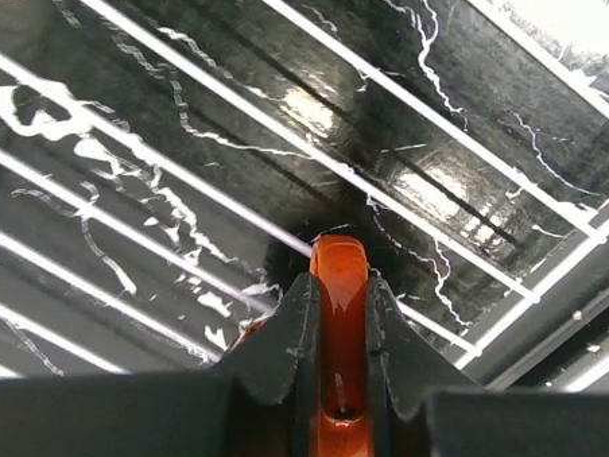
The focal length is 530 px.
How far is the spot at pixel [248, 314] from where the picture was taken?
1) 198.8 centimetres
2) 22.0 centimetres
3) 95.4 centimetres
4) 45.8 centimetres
2
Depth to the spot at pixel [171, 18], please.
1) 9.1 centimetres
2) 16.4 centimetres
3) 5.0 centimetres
2
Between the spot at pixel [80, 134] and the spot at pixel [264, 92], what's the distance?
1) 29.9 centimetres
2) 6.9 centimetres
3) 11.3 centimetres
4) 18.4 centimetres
2
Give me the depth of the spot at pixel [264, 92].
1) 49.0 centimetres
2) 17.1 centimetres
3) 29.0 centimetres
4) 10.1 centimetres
2
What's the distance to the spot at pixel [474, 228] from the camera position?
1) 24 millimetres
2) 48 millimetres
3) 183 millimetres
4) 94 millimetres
3
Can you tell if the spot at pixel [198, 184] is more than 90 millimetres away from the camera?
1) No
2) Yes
2
